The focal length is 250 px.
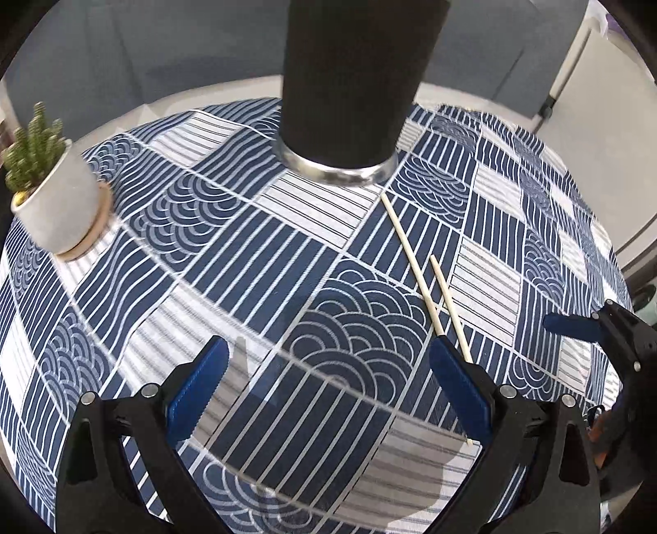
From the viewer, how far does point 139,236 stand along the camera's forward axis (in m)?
0.147

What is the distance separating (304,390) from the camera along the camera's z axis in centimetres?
12.2

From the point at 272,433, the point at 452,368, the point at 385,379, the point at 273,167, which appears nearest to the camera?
the point at 452,368

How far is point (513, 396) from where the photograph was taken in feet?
0.193

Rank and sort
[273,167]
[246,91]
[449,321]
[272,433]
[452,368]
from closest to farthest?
[452,368] → [272,433] → [449,321] → [273,167] → [246,91]

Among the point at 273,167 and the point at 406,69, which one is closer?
the point at 406,69

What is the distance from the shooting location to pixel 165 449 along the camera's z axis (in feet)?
0.134

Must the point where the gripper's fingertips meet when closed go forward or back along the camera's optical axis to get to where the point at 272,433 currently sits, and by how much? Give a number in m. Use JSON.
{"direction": "back", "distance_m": 0.022}

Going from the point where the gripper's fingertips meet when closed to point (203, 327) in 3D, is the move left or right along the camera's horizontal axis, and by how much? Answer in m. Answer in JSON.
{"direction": "left", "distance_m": 0.070}

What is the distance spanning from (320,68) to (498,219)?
8.31 inches

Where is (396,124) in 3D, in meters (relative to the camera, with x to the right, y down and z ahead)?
(0.052, -0.108, 0.163)

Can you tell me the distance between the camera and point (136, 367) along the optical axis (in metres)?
0.108

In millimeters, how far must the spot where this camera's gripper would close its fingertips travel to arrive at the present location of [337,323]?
13

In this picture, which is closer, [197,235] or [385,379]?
[385,379]

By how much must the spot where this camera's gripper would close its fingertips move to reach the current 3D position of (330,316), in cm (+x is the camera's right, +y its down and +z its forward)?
(0.2, -0.7, 1.3)

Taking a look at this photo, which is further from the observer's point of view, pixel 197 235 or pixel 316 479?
pixel 197 235

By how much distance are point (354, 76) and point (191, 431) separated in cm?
19.0

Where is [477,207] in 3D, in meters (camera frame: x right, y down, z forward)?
(0.146, -0.059, 0.211)

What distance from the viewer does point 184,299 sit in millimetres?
133

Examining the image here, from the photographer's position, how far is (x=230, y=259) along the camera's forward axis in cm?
15.0

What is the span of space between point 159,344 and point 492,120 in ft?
1.825

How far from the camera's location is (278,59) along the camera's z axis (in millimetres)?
256

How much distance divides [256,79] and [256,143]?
0.560 ft

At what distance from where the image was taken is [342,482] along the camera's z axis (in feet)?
0.325

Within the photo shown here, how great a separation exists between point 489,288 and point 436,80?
1.361 ft

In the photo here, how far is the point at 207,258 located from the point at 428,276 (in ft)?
0.483

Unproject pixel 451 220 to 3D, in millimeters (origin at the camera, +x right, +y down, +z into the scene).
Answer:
(106, -40, 195)
